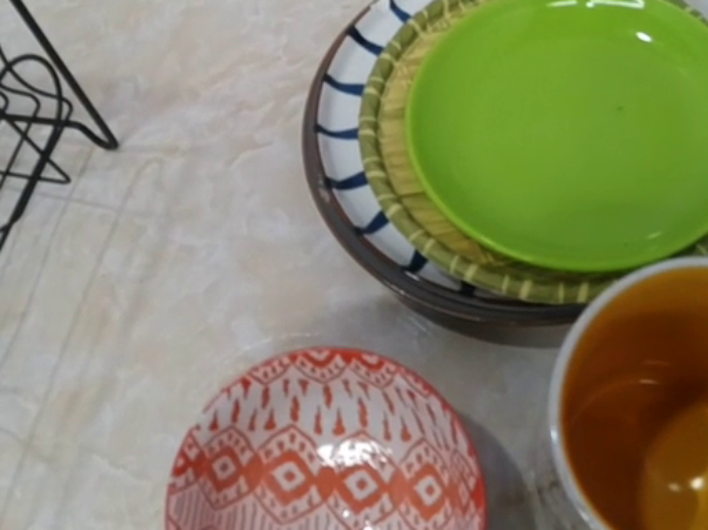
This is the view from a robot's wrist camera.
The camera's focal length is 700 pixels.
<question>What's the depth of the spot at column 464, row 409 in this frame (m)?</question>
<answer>about 0.297m</answer>
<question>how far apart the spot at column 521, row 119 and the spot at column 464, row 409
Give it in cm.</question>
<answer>about 13.0cm</answer>
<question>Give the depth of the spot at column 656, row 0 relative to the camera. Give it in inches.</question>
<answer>about 11.8in</answer>
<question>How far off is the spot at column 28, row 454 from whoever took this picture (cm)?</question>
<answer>about 32.9cm</answer>
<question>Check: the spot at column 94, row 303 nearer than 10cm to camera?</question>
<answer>no</answer>
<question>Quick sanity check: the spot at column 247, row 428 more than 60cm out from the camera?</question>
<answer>no</answer>
